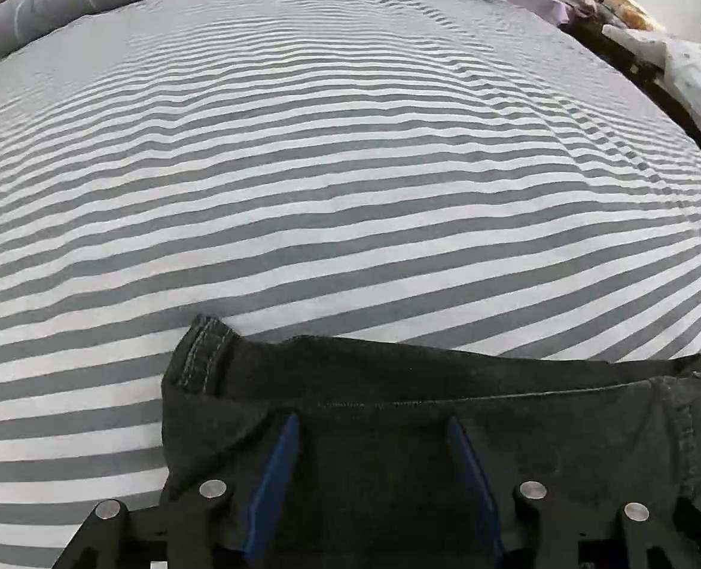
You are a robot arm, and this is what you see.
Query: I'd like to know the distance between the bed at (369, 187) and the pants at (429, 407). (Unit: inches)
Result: 4.5 in
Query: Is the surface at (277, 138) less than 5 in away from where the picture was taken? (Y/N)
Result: N
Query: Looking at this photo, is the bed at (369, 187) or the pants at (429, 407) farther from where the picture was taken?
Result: The bed
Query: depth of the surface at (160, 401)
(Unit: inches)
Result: 4.5 in
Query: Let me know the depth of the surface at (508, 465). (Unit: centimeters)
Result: 7.9 cm
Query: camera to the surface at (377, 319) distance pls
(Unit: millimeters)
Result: 142 mm
